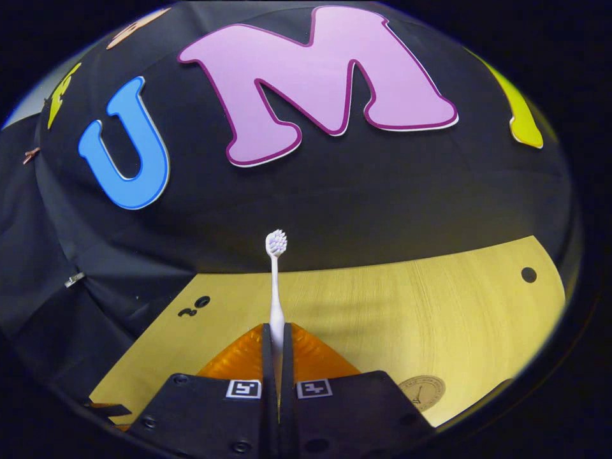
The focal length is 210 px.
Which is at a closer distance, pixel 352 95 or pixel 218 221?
pixel 352 95

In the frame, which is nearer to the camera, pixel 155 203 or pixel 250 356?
pixel 250 356

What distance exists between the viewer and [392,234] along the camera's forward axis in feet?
1.266

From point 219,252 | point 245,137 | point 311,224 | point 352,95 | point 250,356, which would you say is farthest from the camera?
point 219,252

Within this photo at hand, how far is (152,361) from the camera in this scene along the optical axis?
0.913 feet

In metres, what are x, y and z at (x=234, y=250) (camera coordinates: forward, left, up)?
(0.471, 0.171, -0.059)

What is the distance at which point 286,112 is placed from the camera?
0.789 ft

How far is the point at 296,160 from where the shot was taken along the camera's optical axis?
0.295 m

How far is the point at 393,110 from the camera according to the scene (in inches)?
8.87

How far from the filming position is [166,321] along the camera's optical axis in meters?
0.424

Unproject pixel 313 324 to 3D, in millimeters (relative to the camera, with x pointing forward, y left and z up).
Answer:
(358, -22, -206)

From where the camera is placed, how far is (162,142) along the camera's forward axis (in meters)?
0.259

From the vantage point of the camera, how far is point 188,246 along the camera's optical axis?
1.541ft

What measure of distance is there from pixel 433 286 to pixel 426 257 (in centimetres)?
9.8

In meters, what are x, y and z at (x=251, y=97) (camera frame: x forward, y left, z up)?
(0.221, 0.064, 0.210)

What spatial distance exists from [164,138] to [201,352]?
1.608ft

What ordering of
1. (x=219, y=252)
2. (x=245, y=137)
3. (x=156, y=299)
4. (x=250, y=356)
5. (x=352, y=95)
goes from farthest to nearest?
(x=156, y=299) > (x=219, y=252) > (x=245, y=137) > (x=352, y=95) > (x=250, y=356)

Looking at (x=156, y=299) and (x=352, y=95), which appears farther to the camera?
(x=156, y=299)

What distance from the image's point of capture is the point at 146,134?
242 mm

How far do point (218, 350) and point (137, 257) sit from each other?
47.8cm

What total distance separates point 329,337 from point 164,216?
1.503 feet

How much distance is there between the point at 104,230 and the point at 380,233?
82.7 centimetres

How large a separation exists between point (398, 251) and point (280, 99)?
0.395 meters
